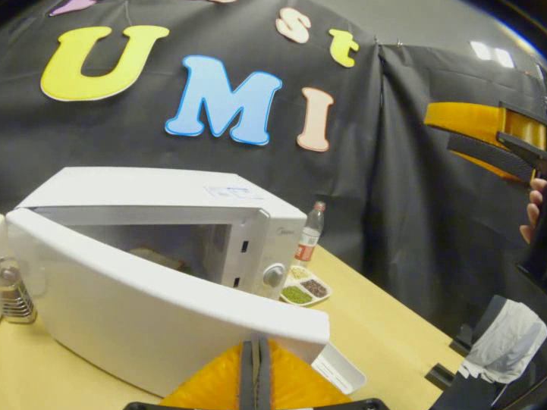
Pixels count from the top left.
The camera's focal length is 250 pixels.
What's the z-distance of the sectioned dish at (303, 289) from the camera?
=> ~23.6 inches
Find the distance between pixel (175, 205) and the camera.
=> ~11.8 inches
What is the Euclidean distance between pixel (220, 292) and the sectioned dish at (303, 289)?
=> ~20.0 inches
